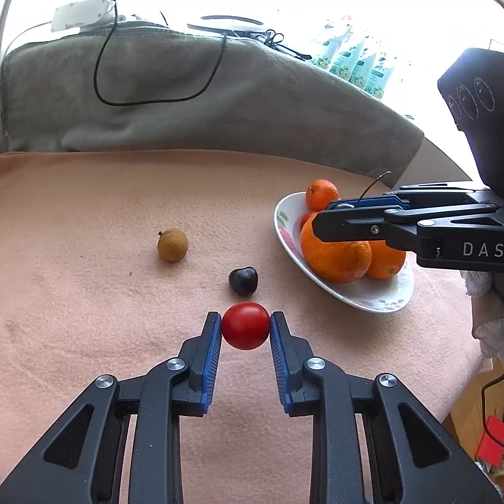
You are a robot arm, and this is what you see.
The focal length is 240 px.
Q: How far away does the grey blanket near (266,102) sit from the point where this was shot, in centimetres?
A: I'd estimate 28.3 centimeters.
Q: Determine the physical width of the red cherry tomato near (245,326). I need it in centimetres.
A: About 2.4 centimeters, judging by the image.
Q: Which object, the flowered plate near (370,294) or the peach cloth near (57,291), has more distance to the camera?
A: I'd go with the flowered plate.
